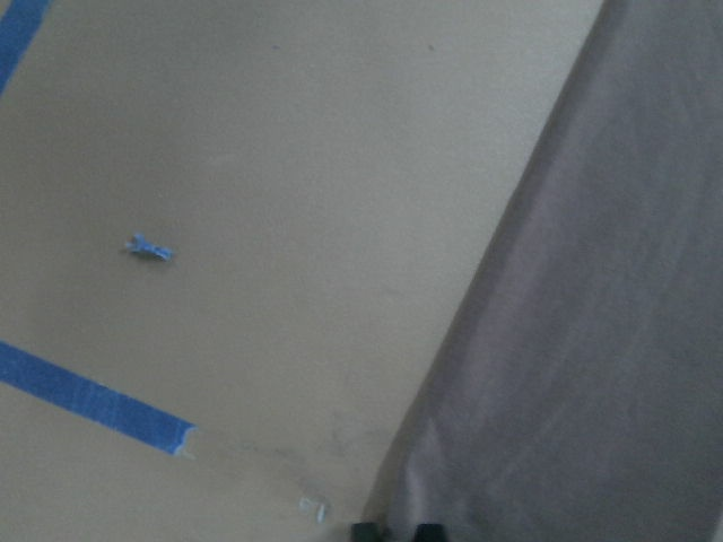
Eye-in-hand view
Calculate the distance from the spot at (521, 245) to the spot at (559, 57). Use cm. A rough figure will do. 6
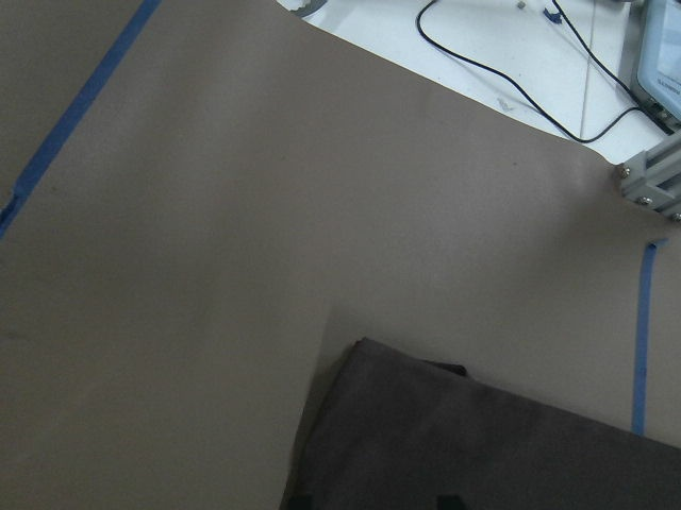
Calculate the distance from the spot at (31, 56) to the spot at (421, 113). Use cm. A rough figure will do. 25
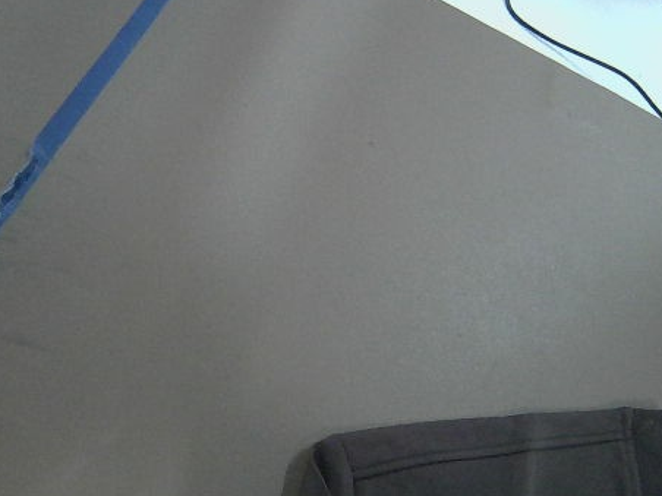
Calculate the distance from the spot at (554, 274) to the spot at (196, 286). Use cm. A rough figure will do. 17
